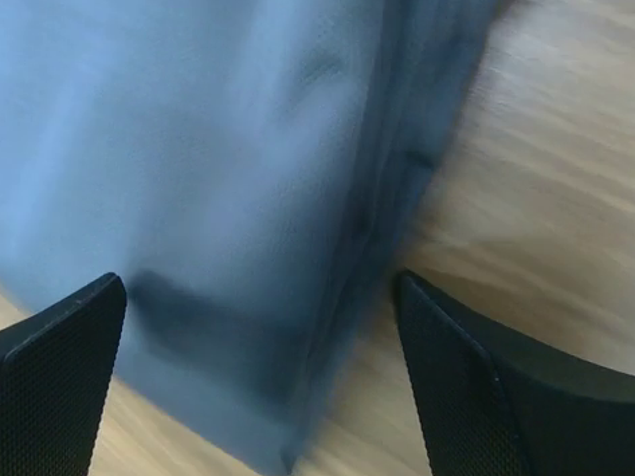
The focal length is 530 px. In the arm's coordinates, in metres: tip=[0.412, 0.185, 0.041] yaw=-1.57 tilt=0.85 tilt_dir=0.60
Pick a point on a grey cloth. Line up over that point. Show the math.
Grey cloth: at (187, 91)
Where the gripper would land: (257, 284)
Error right in the image ≈ -0.021 m
Error up in the image ≈ 0.054 m
Image right, in the arm's axes = (cos(yaw), sin(yaw)) = (cos(-1.57), sin(-1.57)) = (0.001, -1.000)
Image up, in the arm's axes = (-sin(yaw), cos(yaw)) = (1.000, 0.001)
Move = error right × image right + error up × image up = -0.021 × (0.001, -1.000) + 0.054 × (1.000, 0.001) = (0.054, 0.021) m
New position = tip + move = (0.412, 0.185) + (0.054, 0.021) = (0.466, 0.206) m
Distance to move = √(0.054² + 0.021²) = 0.058 m
Lined up before the move (within 0.02 m)? 0.058 ≥ 0.02, so no
